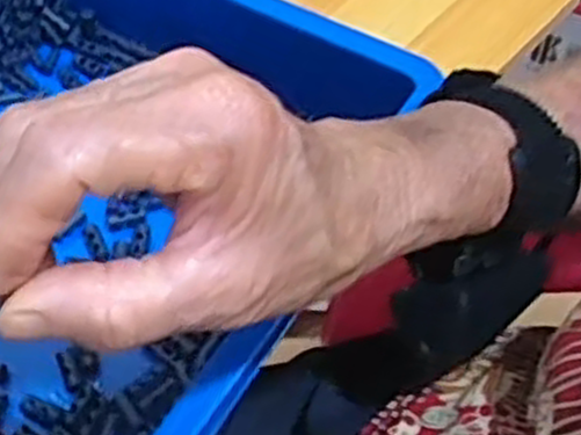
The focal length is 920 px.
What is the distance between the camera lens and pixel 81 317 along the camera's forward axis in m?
0.229

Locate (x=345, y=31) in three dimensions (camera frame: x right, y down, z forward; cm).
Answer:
(2.4, -8.4, 41.5)

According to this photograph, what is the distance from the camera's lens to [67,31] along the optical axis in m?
0.490

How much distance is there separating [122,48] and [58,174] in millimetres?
291

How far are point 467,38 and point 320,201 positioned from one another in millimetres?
285

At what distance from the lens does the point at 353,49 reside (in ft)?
1.349

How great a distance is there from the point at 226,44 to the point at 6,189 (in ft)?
0.784

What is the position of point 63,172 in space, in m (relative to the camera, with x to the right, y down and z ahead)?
(-0.053, -0.011, 0.210)

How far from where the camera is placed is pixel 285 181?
240 mm

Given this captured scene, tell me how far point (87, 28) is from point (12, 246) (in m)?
0.298

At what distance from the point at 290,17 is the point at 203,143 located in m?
0.215

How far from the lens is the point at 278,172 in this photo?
0.237 metres

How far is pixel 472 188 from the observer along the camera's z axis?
1.020 feet

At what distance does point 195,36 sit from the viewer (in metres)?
0.445

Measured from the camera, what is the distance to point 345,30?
0.415 metres

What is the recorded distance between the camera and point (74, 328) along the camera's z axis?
23.0 centimetres

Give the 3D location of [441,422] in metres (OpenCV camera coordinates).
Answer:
(0.054, 0.075, 0.349)

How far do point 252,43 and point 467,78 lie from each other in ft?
0.405
